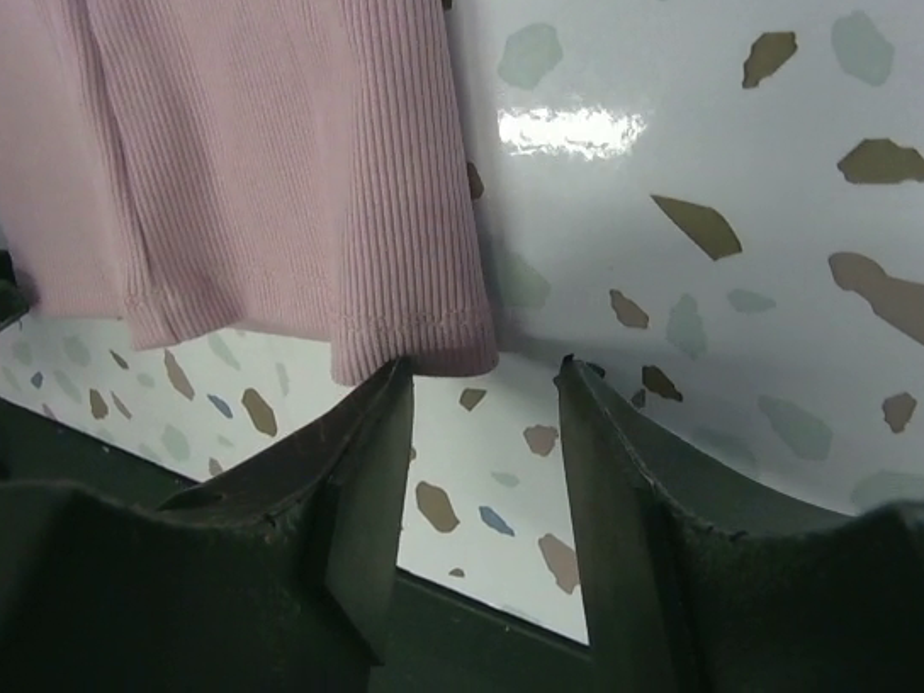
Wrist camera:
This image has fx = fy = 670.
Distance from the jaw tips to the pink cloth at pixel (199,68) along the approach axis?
71 mm.
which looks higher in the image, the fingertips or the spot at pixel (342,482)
The fingertips.
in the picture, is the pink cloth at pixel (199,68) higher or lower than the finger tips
Higher.
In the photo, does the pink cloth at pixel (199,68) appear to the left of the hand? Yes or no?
Yes.
